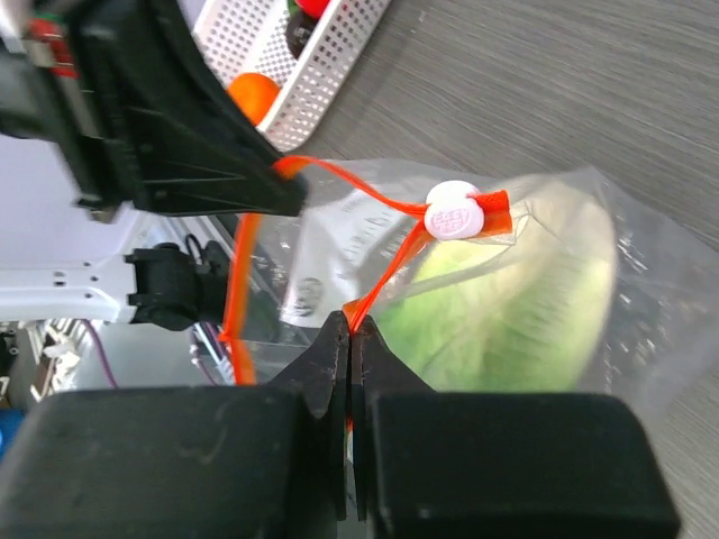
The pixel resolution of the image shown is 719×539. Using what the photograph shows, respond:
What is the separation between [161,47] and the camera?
175mm

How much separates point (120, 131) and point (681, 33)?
0.394 meters

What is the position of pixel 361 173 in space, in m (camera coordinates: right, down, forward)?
(0.000, -0.106, 0.489)

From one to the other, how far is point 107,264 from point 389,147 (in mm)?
322

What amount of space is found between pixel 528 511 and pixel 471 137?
0.429m

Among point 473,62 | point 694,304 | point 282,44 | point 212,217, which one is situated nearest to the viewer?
point 694,304

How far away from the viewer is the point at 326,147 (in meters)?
0.534

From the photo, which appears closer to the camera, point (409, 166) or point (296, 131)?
point (409, 166)

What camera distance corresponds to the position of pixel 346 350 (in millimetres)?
105

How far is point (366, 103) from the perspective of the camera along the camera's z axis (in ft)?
1.657

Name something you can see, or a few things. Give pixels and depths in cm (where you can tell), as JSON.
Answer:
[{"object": "small red fruit", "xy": [319, 3]}, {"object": "small orange fruit", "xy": [253, 94], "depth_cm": 53.9}]

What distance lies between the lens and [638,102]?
0.342 meters

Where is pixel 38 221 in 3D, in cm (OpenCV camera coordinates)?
(-50.0, -7.3, 67.5)

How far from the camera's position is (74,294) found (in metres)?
0.427

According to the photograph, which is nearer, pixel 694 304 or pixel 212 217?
pixel 694 304

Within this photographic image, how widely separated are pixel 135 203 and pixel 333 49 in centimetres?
33.6

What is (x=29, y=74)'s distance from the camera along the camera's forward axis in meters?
0.156

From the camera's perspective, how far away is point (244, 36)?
0.617m
